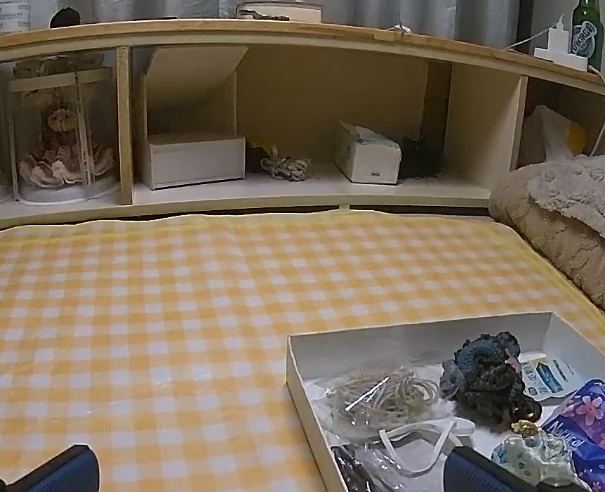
Tell me if the spot at pixel (198, 417) is nearer to the camera than 28 centimetres.
Answer: No.
How far off is the spot at pixel (53, 311) from the spot at pixel (150, 316)? No need to be exact. Write numbers in words.
Answer: Eleven centimetres.
Which is more close to camera, the spot at pixel (15, 167) or the spot at pixel (227, 488)?
Answer: The spot at pixel (227, 488).
So how far is the spot at pixel (15, 167) from the spot at pixel (198, 417)? No need to be exact. Write numbers in words.
Answer: Sixty-one centimetres.
What's farther from the viewpoint: the spot at pixel (199, 72) or the spot at pixel (53, 311)?
Answer: The spot at pixel (199, 72).
what depth is the spot at pixel (150, 316) at
No need to be exact. Write numbers in words.
Answer: Fifty-five centimetres.
distance from the spot at pixel (594, 142) to the spot at pixel (227, 488)? No need to be exact. Write numbers in words.
Answer: One hundred eleven centimetres.
